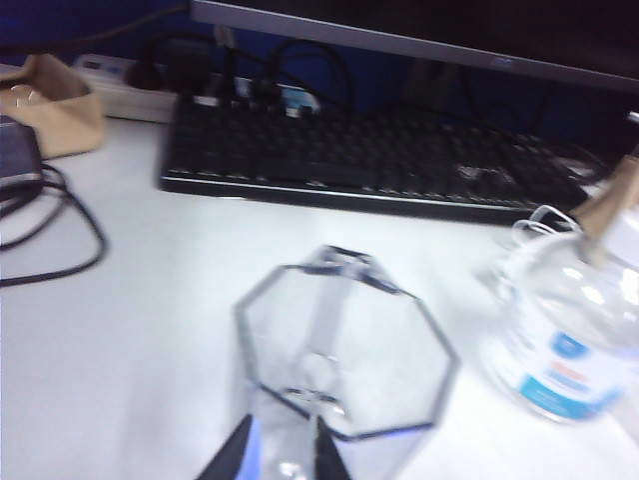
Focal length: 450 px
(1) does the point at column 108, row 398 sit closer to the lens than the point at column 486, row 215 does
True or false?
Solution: true
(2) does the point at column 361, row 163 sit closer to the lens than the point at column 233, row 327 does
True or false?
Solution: false
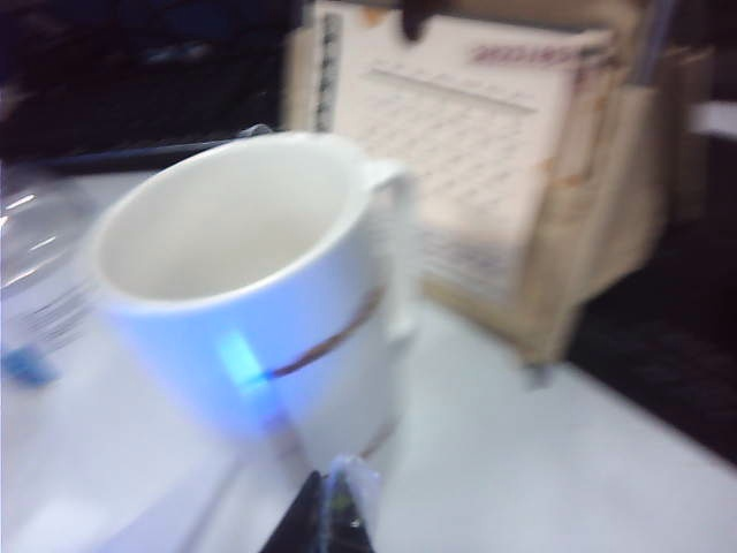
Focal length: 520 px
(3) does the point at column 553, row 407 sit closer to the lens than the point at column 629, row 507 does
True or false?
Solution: false
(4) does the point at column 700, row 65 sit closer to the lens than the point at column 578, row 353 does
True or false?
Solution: true
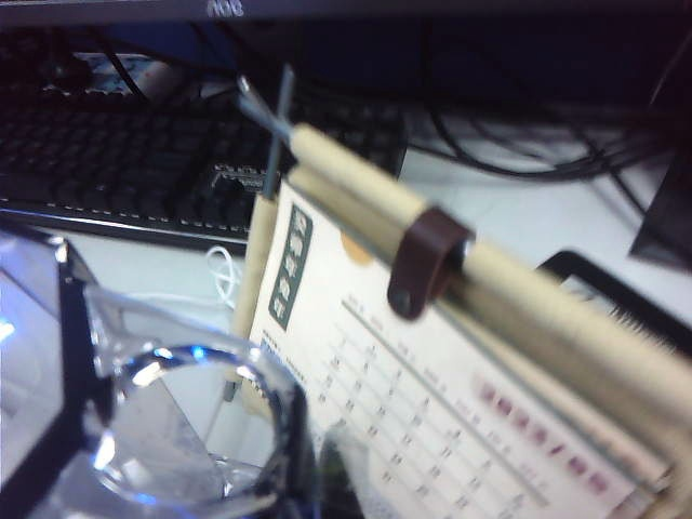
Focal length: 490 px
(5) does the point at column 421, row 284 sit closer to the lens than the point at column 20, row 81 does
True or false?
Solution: true
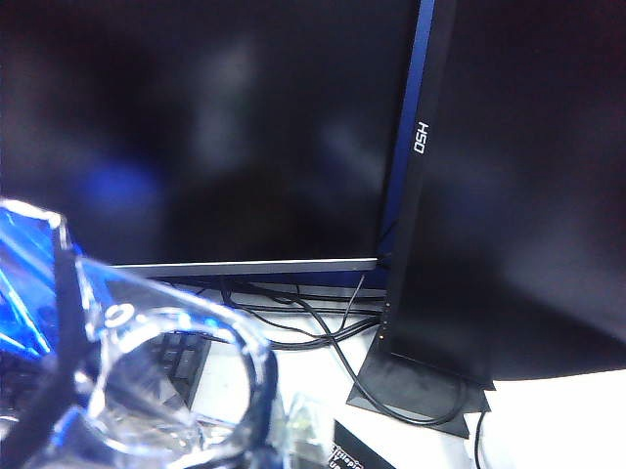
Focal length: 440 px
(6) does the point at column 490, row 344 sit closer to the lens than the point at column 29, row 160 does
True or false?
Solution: false
